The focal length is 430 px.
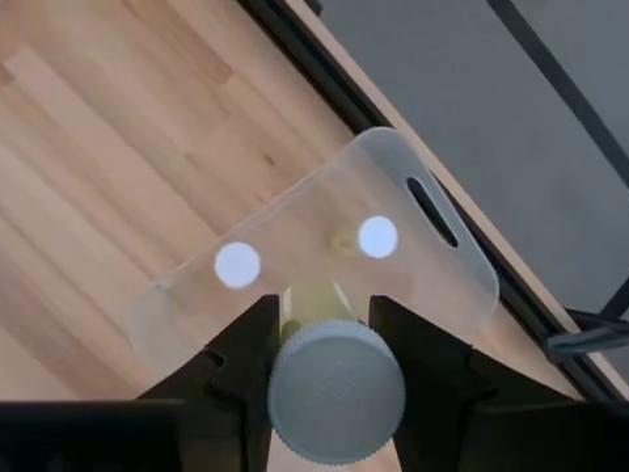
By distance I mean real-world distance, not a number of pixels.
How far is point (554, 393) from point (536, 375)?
1.225 feet

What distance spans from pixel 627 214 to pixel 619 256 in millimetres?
144

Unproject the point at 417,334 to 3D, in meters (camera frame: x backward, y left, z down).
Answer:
(-0.082, -0.020, 0.019)

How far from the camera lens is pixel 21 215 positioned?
274 mm

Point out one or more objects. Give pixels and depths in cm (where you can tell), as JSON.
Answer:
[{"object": "medicine bottle", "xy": [334, 380], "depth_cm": 7.7}, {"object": "clear bin", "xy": [399, 282]}]

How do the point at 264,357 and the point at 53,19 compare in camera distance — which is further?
the point at 53,19

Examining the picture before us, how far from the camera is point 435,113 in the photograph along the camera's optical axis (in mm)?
1273

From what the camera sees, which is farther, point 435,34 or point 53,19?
point 435,34

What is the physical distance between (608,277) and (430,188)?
1466 millimetres

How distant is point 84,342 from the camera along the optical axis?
0.926 feet

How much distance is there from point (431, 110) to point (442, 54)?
0.18 meters

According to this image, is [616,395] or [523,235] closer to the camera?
[616,395]

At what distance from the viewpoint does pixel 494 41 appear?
4.392 ft

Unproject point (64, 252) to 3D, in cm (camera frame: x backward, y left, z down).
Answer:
(-28.0, 17.2, 1.1)

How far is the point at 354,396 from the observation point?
0.255 ft

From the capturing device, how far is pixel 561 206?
54.56 inches

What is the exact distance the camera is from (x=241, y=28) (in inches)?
12.46

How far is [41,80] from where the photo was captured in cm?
27.9
